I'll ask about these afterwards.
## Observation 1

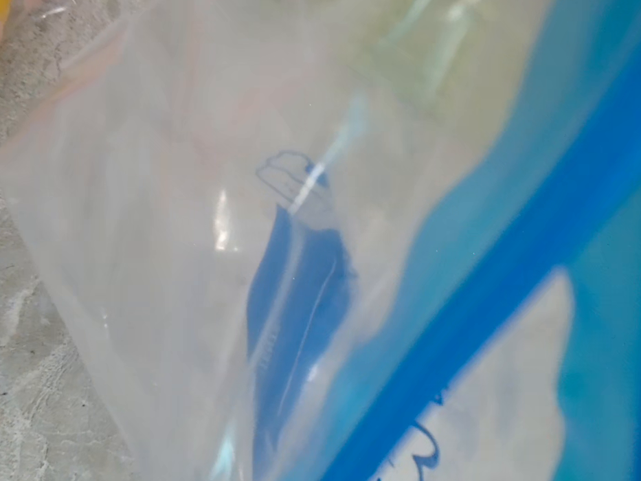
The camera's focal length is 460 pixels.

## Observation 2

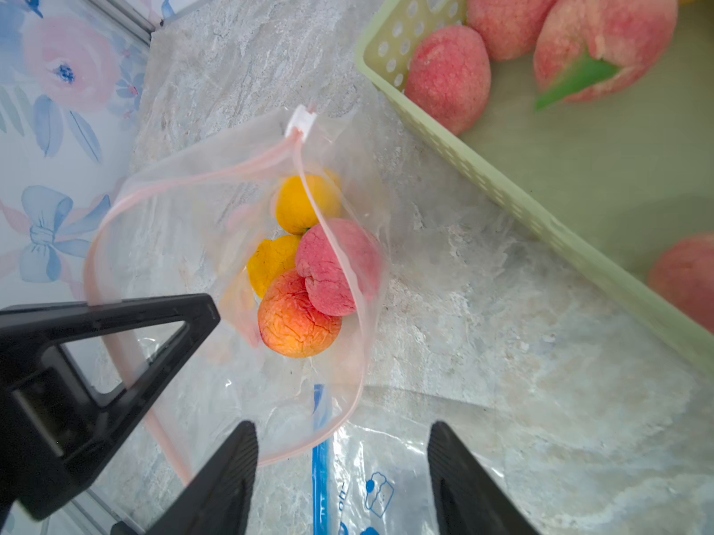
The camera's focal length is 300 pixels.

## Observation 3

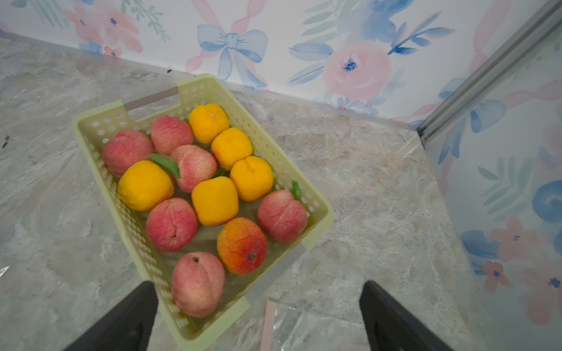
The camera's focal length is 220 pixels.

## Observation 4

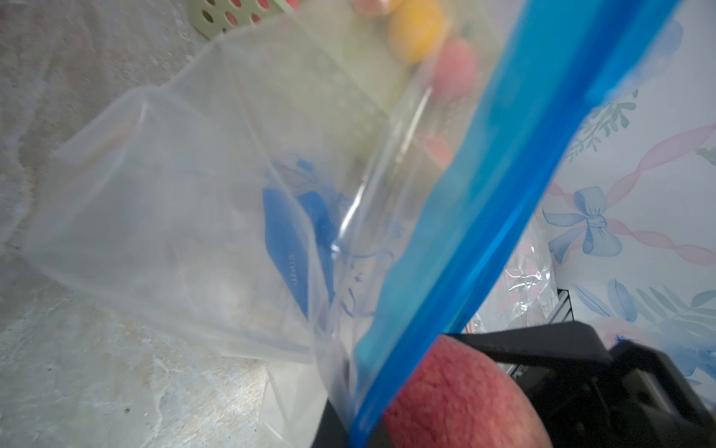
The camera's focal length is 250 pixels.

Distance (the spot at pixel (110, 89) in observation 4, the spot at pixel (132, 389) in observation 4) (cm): 17.7
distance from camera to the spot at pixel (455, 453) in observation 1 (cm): 26.0
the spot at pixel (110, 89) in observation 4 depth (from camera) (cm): 15.9
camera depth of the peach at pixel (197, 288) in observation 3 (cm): 22.6
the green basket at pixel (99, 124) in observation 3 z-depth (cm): 27.1
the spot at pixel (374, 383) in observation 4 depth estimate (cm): 7.8
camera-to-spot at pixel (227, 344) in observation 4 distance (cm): 18.5
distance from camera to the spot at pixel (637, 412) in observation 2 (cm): 19.3
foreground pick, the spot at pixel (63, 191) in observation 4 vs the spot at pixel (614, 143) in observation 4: spot at pixel (63, 191) in observation 4
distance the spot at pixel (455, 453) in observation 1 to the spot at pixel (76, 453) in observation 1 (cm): 19.4
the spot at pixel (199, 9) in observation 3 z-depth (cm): 38.9
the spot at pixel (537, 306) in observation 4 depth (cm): 49.8
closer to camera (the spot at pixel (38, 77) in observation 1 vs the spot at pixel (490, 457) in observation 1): spot at pixel (38, 77) in observation 1
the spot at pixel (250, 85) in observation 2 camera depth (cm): 38.7
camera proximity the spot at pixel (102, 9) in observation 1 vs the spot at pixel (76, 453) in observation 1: spot at pixel (76, 453) in observation 1
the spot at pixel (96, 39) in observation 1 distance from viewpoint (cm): 23.2
